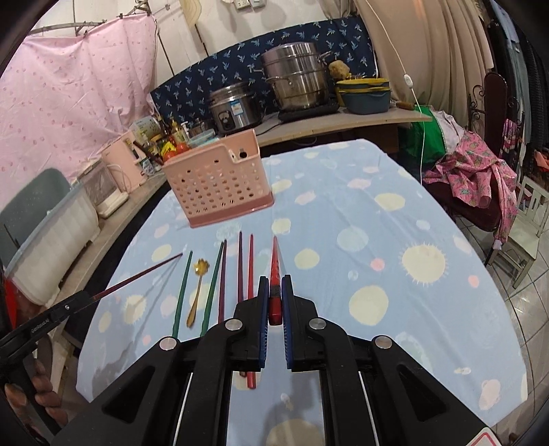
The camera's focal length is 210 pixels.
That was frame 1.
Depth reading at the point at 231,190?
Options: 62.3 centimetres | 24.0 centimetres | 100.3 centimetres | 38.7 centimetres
38.7 centimetres
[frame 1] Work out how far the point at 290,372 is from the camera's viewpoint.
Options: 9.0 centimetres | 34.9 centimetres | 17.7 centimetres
17.7 centimetres
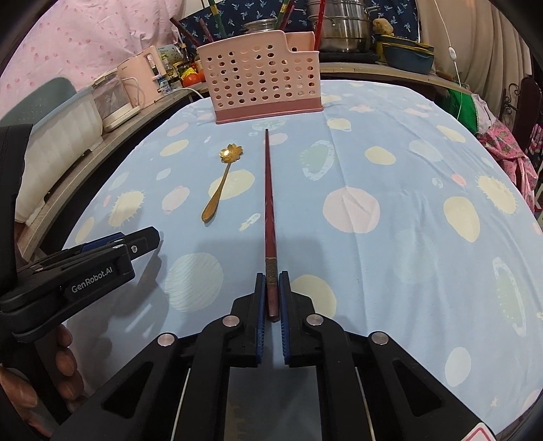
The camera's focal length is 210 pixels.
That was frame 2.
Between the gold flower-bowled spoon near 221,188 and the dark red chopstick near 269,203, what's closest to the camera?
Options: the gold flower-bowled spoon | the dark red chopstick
the dark red chopstick
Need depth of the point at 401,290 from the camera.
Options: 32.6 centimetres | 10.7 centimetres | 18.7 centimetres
10.7 centimetres
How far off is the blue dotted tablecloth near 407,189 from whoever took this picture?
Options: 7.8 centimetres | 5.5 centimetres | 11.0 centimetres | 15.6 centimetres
15.6 centimetres
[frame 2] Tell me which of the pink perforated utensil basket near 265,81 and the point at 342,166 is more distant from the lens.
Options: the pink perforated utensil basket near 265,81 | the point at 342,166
the pink perforated utensil basket near 265,81
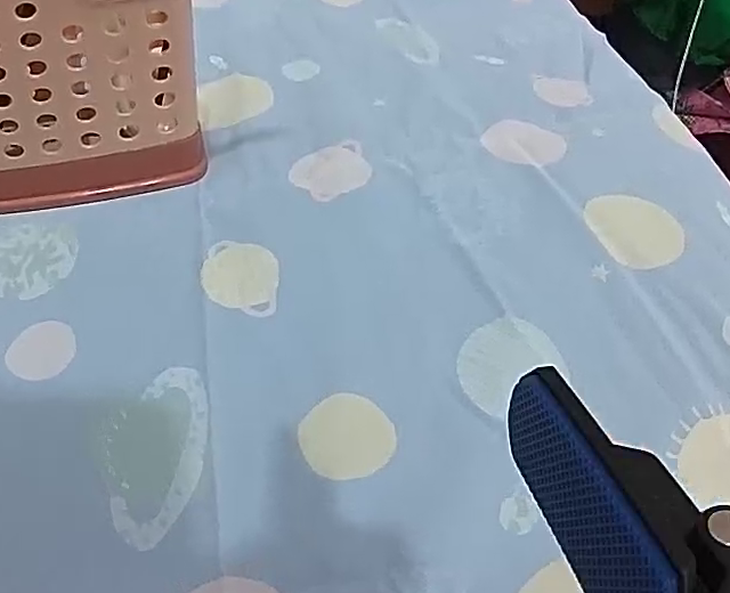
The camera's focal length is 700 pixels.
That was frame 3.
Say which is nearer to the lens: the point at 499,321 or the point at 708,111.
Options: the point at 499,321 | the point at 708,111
the point at 499,321
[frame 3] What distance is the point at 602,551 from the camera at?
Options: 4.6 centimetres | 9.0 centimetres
9.0 centimetres
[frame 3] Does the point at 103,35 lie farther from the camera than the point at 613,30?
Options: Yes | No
No
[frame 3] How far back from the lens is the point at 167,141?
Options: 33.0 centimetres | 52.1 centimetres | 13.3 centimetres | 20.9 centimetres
33.0 centimetres
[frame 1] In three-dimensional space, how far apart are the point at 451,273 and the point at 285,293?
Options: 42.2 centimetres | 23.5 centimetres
23.5 centimetres
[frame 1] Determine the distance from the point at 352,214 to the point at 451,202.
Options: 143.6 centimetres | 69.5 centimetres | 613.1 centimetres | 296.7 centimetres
69.5 centimetres
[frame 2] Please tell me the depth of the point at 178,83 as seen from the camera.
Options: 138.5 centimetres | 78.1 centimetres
78.1 centimetres
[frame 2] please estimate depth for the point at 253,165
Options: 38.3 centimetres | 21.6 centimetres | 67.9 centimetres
21.6 centimetres
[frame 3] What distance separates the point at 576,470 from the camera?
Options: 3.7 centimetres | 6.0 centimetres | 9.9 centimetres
9.9 centimetres
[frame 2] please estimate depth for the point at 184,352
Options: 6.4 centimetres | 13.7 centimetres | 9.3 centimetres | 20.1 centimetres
6.4 centimetres
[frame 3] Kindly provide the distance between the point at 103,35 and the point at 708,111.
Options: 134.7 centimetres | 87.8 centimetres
87.8 centimetres
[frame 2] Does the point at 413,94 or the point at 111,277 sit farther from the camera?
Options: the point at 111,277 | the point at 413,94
the point at 413,94
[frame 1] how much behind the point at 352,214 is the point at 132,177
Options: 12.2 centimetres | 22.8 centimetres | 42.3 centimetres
42.3 centimetres
